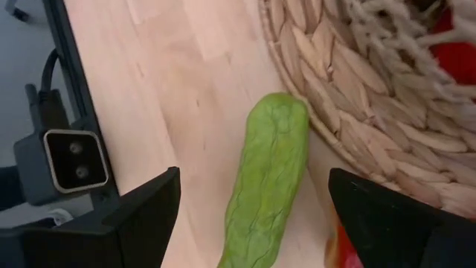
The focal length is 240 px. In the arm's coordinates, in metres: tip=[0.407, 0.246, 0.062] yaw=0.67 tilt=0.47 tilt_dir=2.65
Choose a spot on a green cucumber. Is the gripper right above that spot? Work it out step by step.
Green cucumber: at (275, 149)
Spot straight below the gripper: (265, 170)
Error right in the picture ≈ 0.006 m
Error up in the picture ≈ 0.012 m
Picture right, in the arm's axes = (cos(yaw), sin(yaw)) = (cos(0.67), sin(0.67)) = (0.784, 0.621)
Picture up, in the arm's axes = (-sin(yaw), cos(yaw)) = (-0.621, 0.784)
Move = error right × picture right + error up × picture up = 0.006 × (0.784, 0.621) + 0.012 × (-0.621, 0.784) = (-0.003, 0.013) m
Goal = tip + move = (0.407, 0.246) + (-0.003, 0.013) = (0.404, 0.259) m
Distance to move = √((-0.003)² + 0.013²) = 0.013 m
Lined up (within 0.02 m)? 0.013 < 0.02, so yes
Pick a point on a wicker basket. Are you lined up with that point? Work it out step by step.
Wicker basket: at (392, 109)
Spot straight below the gripper: (265, 170)
Error right in the picture ≈ 0.080 m
Error up in the picture ≈ 0.038 m
Picture right, in the arm's axes = (cos(yaw), sin(yaw)) = (cos(0.67), sin(0.67)) = (0.784, 0.621)
Picture up, in the arm's axes = (-sin(yaw), cos(yaw)) = (-0.621, 0.784)
Move = error right × picture right + error up × picture up = 0.080 × (0.784, 0.621) + 0.038 × (-0.621, 0.784) = (0.039, 0.079) m
Goal = tip + move = (0.407, 0.246) + (0.039, 0.079) = (0.446, 0.325) m
Distance to move = √(0.039² + 0.079²) = 0.088 m
Lined up (within 0.02 m)? 0.088 ≥ 0.02, so no
